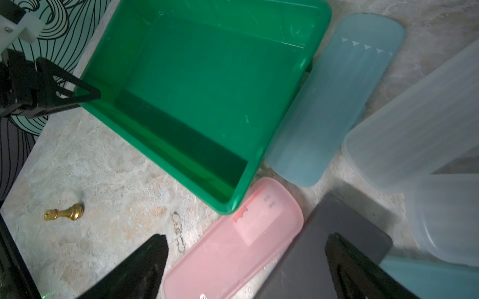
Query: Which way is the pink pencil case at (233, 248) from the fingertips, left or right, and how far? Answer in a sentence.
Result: The side-to-side move that centers the gripper on the pink pencil case at (233, 248) is 11 mm left.
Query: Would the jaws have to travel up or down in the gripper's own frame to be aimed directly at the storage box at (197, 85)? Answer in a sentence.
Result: For pointing at the storage box at (197, 85), the required vertical shift in the tool frame is up.
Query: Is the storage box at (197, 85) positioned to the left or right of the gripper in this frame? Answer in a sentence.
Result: In the photo, the storage box at (197, 85) is found to the left of the gripper.
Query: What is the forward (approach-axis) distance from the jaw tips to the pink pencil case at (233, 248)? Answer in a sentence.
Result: The approach-axis offset between the TCP and the pink pencil case at (233, 248) is 84 mm.
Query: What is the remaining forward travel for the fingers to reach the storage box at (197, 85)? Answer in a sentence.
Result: Depth-wise, along the approach, the storage box at (197, 85) lies in front of the fingers by 223 mm.
